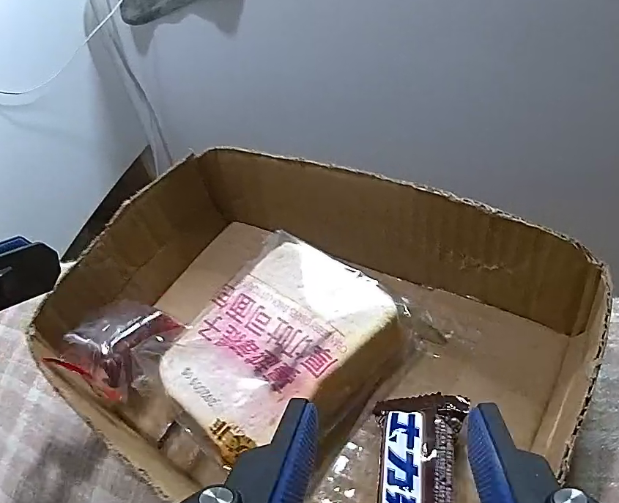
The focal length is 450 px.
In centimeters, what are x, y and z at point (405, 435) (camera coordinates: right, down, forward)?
(3.6, 7.1, 16.3)

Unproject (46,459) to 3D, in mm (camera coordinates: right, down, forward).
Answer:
(-171, 121, 227)

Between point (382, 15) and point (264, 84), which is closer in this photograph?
point (382, 15)

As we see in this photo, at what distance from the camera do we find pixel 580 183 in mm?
596

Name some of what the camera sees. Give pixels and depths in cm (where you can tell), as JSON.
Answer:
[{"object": "red-and-clear wrapped snack", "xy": [115, 349]}, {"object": "shallow cardboard box", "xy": [408, 206], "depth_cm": 22.2}, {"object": "brown chocolate bar", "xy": [419, 488], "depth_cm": 14.6}]

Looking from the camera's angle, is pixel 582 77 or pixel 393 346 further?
pixel 582 77

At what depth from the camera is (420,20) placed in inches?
20.19

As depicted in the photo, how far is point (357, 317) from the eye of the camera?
0.199 m

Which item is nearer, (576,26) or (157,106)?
(576,26)

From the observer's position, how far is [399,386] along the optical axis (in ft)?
0.669

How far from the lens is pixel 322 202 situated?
258mm

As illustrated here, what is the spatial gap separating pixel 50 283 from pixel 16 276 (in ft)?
0.049

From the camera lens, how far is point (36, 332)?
217mm

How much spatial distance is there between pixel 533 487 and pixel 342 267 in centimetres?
15.4

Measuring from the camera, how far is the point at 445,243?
219 mm

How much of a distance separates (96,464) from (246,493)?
191mm

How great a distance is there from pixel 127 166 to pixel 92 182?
88mm

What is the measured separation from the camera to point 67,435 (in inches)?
9.30
